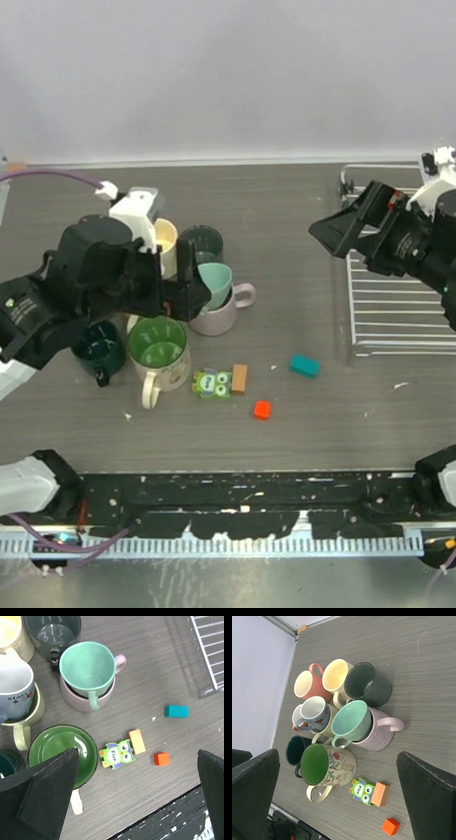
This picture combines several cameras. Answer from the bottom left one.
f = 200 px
Find the left/right offset of the mauve-pink mug @ (75, 700) relative to the tips of the gripper. (Unit: centimeters) 11.1 cm to the left.
Give the along-axis distance from the fingertip plane to the mauve-pink mug @ (75, 700). (Unit: centimeters) 18.3 cm.
